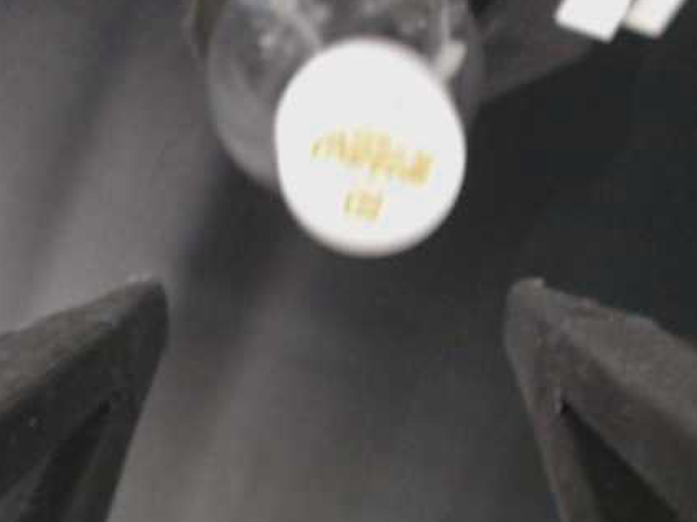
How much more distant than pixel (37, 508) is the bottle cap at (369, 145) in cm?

4.7 cm

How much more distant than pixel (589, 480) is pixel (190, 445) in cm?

26.9 cm

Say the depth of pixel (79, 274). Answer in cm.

37.3 cm

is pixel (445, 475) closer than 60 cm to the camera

Yep

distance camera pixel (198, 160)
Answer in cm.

36.4 cm

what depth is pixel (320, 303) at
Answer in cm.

38.3 cm

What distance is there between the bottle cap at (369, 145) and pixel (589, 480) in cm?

6.6 cm

